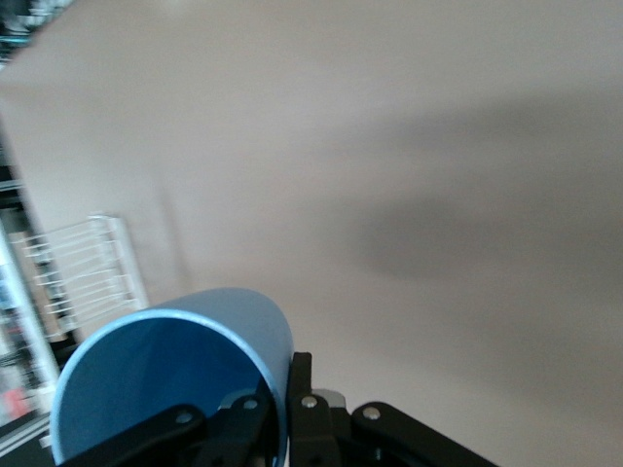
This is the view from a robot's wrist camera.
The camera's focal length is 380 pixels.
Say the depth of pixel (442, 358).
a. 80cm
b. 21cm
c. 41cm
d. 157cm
c. 41cm
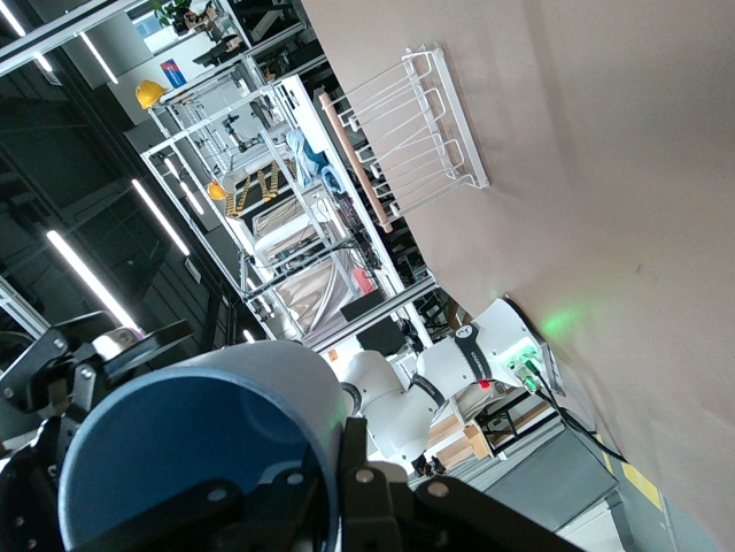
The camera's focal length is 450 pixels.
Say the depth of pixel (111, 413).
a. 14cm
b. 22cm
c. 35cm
a. 14cm
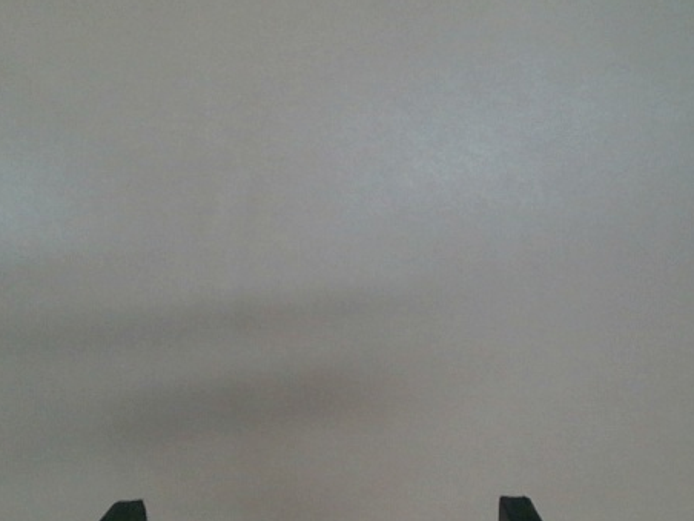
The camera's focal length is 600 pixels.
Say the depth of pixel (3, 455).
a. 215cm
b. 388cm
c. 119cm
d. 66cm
d. 66cm
